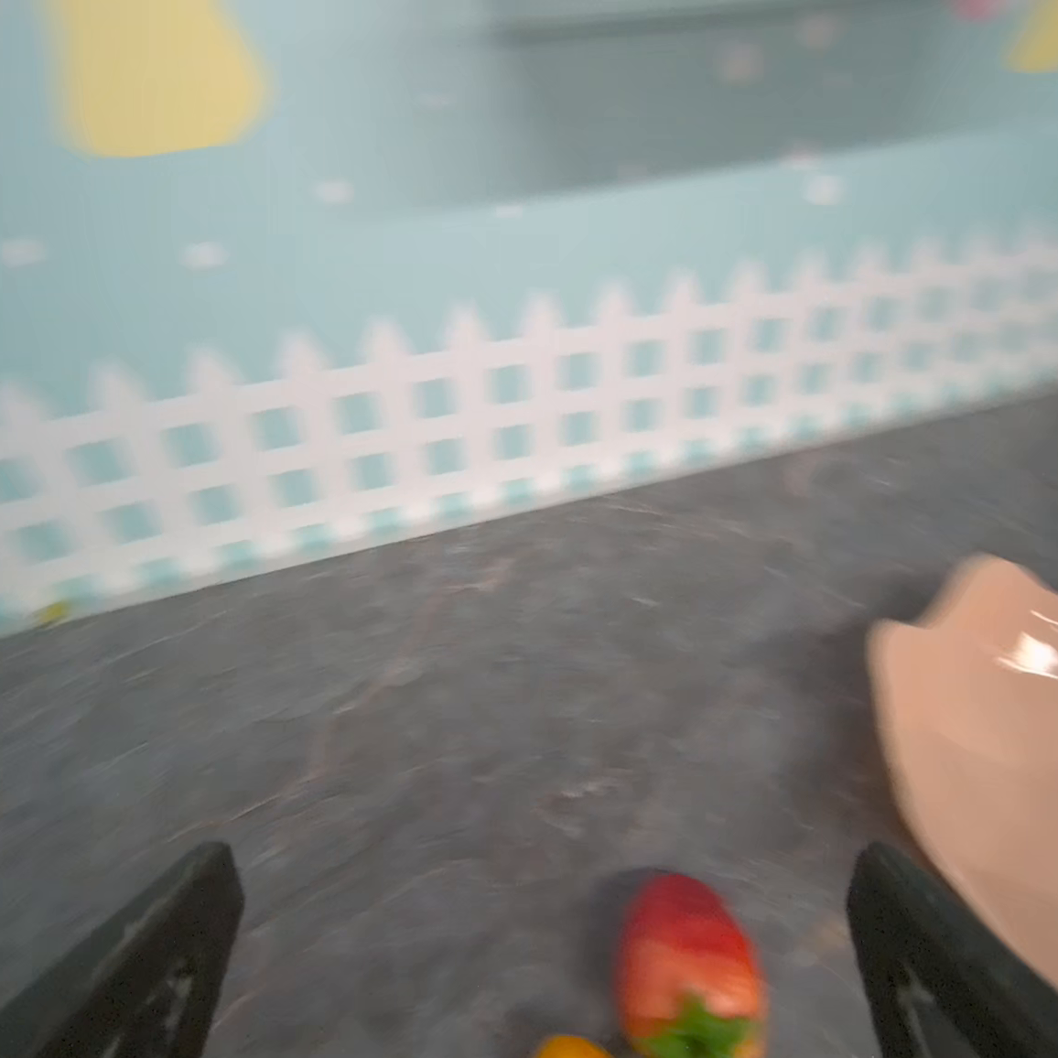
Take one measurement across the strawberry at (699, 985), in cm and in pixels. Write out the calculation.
Real size ≈ 5.7 cm
Edge pixels: (616, 985), (764, 985)
Size in the image = 764 - 616 = 148 px
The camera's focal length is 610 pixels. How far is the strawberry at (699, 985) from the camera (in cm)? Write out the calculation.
Distance = focal length × real size / size in the image = 610 × 5.7 / 148 = 23.5 cm
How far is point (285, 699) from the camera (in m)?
0.387
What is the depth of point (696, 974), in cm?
23.2
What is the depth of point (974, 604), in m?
0.349
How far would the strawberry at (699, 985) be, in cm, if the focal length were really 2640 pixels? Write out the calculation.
Distance = focal length × real size / size in the image = 2640 × 5.7 / 148 = 101.7 cm
